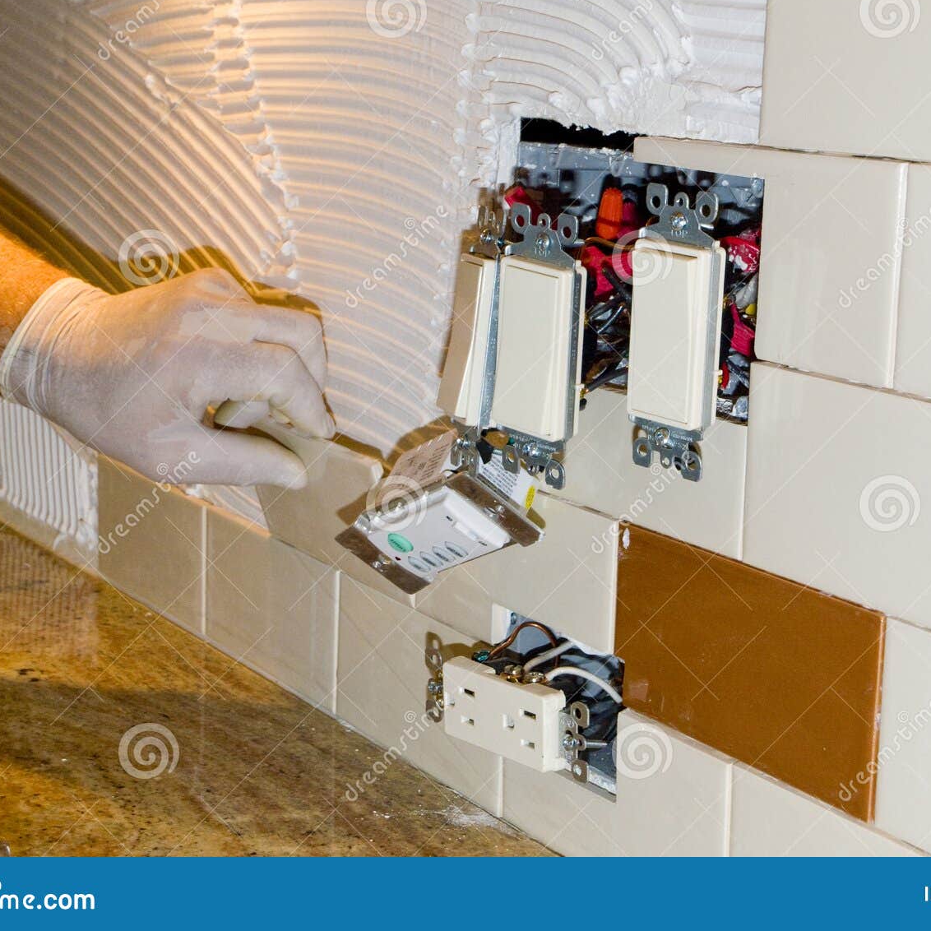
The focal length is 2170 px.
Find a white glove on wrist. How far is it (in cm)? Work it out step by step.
Position in the image: (171, 374)
Opposite edges: (6, 348), (321, 400)
Span in the image = sqrt((321 - 6)^2 + (400 - 348)^2) = 319 px
Actual span: about 14.1 cm
Distance from the camera = focal length * actual span / span in the image = 2170 * 14.1 / 319 = 95.9 cm
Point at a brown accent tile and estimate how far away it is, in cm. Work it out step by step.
Position in the image: (753, 665)
Opposite edges: (622, 568), (874, 755)
Span in the image = sqrt((874 - 622)^2 + (755 - 568)^2) = 314 px
Actual span: about 11.6 cm
Distance from the camera = focal length * actual span / span in the image = 2170 * 11.6 / 314 = 80.2 cm
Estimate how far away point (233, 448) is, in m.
0.964
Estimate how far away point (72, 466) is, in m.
1.206
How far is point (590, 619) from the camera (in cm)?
86.8
